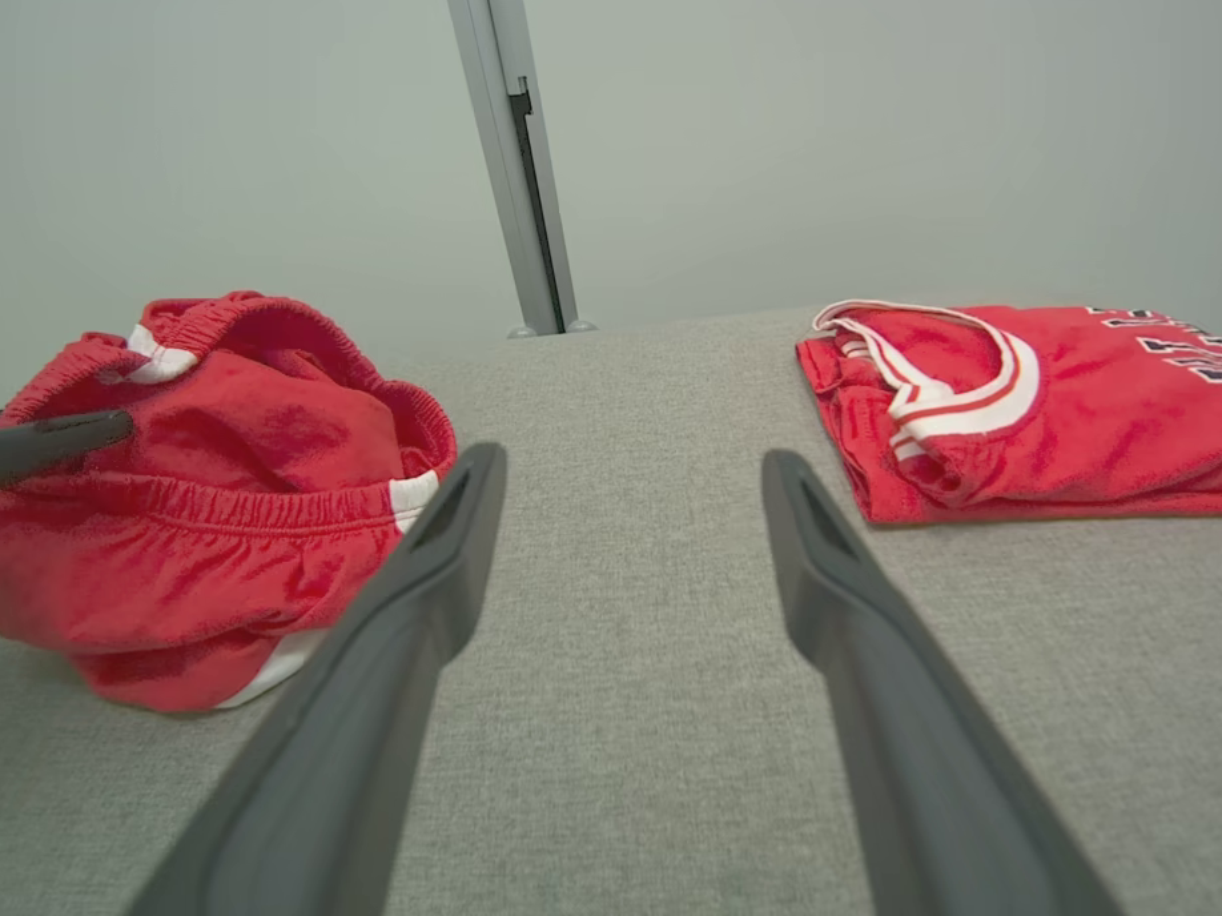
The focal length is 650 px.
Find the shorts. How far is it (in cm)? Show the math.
Position in the image: (217, 490)
Edge pixels: (64, 656), (321, 314)
Size in pixels = √((321 − 64)² + (656 − 314)²) = 428 px
Physical size ≈ 15.0 cm
Depth = focal length × physical size ÷ size in pixels = 650 × 15.0 ÷ 428 = 22.8 cm
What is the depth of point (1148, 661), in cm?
19.8
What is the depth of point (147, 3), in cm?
57.8
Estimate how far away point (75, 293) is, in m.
0.74
